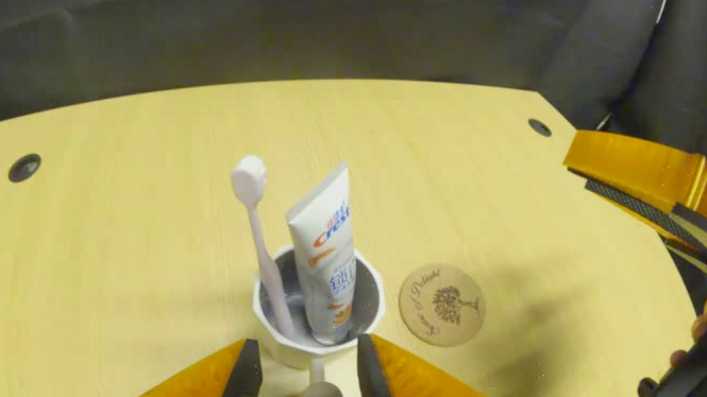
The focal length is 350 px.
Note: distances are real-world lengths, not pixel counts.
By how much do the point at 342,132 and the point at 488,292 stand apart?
349 mm

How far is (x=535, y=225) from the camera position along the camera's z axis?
1.589ft

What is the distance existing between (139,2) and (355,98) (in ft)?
1.416

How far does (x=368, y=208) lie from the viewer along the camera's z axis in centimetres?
44.2

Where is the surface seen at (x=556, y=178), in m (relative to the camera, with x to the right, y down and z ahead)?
(0.403, -0.042, 0.578)

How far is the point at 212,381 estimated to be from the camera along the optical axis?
9.6 cm

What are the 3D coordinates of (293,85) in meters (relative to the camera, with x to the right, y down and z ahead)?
(-0.108, -0.246, 0.604)

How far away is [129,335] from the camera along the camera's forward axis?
0.842 ft

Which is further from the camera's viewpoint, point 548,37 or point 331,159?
point 548,37

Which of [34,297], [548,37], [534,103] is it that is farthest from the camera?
[534,103]

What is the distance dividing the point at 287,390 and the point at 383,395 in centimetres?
23.3

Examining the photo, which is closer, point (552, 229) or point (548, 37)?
point (552, 229)

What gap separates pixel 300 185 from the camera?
1.453 feet

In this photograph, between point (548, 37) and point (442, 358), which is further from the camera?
point (548, 37)

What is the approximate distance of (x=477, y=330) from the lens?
0.355 metres

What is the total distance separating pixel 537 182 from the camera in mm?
557

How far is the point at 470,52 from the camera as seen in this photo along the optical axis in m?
0.624

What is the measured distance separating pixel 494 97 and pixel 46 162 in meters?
0.936

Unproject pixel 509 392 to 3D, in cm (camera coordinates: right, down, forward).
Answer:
(19.6, 25.5, 30.5)

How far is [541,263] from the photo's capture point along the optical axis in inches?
17.19

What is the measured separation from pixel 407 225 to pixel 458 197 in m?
0.108

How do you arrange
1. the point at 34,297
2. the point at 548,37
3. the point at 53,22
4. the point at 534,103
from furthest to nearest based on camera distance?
the point at 534,103
the point at 548,37
the point at 53,22
the point at 34,297

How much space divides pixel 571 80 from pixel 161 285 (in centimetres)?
107.0
